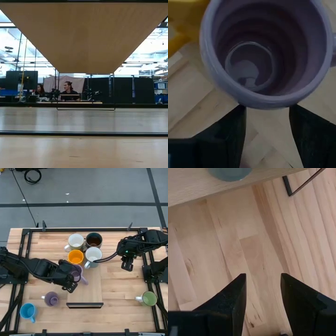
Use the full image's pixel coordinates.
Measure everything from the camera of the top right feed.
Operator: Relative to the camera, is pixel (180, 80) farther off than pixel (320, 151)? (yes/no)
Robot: yes
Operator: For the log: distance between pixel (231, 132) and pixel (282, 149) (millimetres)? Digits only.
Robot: 157
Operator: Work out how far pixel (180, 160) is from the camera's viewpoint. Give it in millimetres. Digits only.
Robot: 35
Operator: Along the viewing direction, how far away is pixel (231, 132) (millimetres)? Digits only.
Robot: 66
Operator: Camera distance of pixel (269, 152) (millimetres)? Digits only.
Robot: 338
